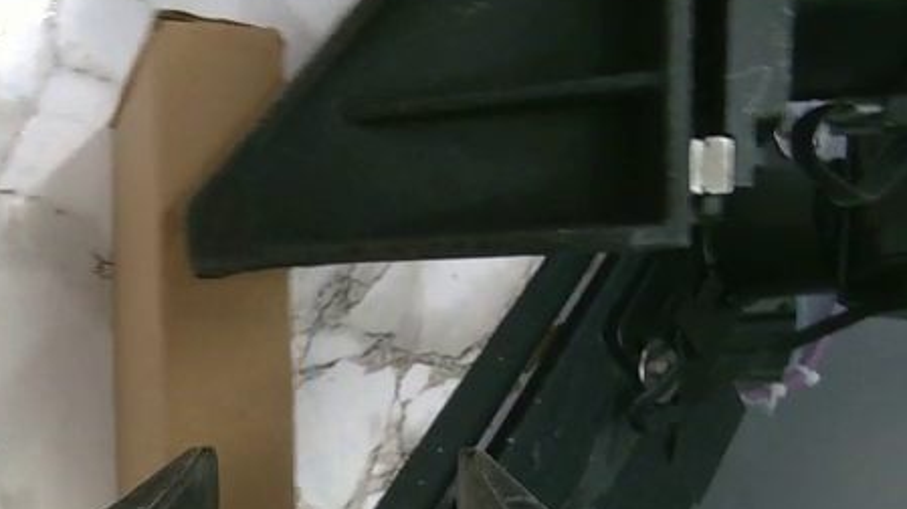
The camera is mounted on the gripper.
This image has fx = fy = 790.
the thin brown paper box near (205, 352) horizontal side vs hand:
left
forward gap from the gripper tips along the approach axis to the thin brown paper box (cm):
2.0
